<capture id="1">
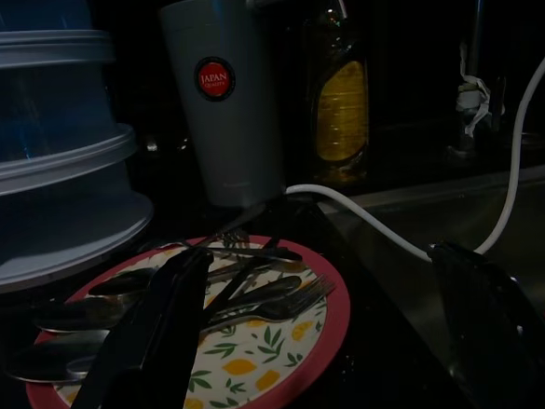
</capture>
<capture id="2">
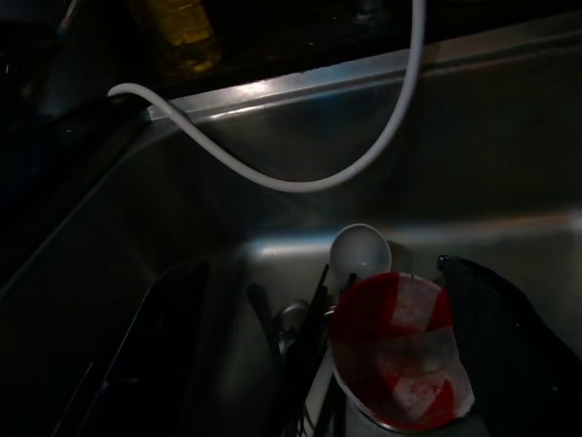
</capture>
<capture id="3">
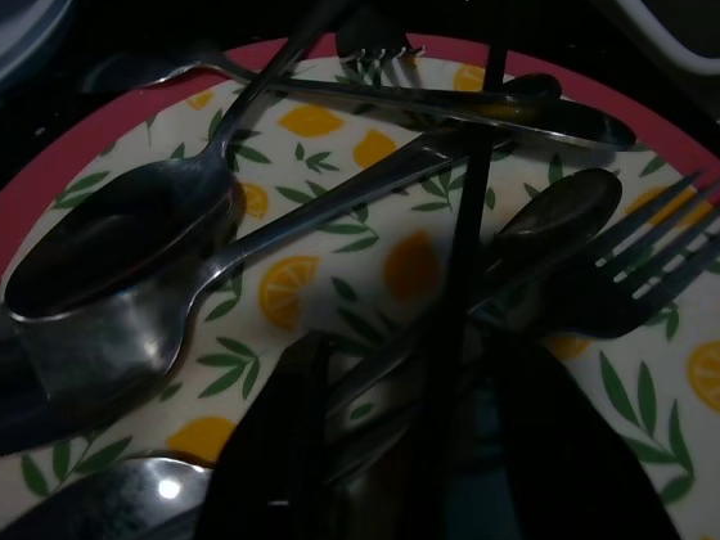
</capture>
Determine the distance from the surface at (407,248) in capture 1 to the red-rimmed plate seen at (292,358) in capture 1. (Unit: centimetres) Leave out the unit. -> 31.8
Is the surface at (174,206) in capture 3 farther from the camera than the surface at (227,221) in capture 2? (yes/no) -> No.
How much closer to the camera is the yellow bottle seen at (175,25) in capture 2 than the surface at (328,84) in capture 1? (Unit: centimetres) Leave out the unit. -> 11.1
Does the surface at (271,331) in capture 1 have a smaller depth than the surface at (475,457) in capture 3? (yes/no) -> No.
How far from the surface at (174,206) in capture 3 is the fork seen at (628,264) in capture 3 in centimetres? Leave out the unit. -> 11.2
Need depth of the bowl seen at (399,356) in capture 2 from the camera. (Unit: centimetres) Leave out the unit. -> 37.4
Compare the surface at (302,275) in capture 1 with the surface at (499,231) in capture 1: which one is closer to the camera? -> surface at (302,275) in capture 1
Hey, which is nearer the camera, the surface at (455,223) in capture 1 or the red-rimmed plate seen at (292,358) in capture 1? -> red-rimmed plate seen at (292,358) in capture 1
